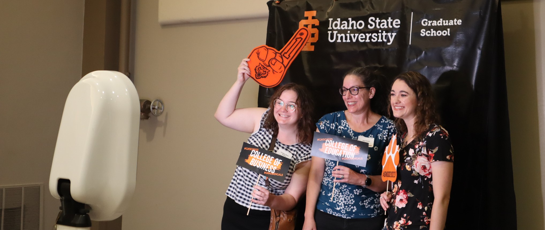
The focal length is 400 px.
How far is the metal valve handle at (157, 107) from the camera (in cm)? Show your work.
Edges: (156, 99), (156, 116)
Physical size ≈ 14.7 cm
Size in pixels = 116 − 99 = 17 px
Depth = focal length × physical size / size in pixels = 400 × 14.7 / 17 = 345.9 cm
